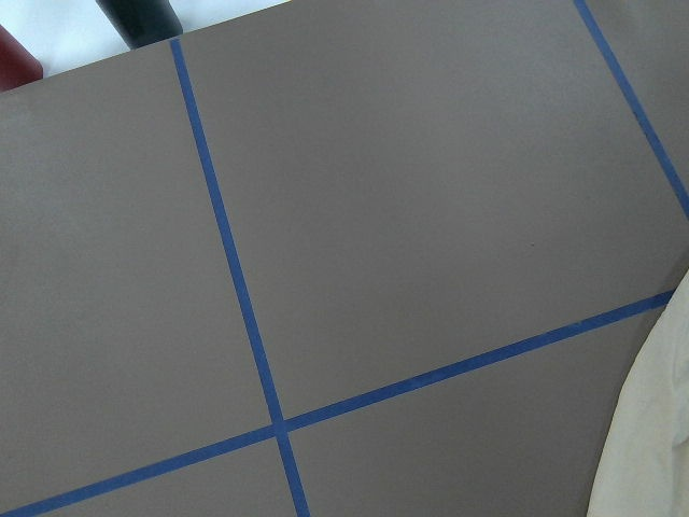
The image puts the spot at pixel <4, 127> at a depth of 499mm.
In the real scene, the spot at pixel <655, 70> and the spot at pixel <481, 373> are separated by 337mm, point to point.
Along the camera's viewing axis, the spot at pixel <439, 155> is 468mm out.
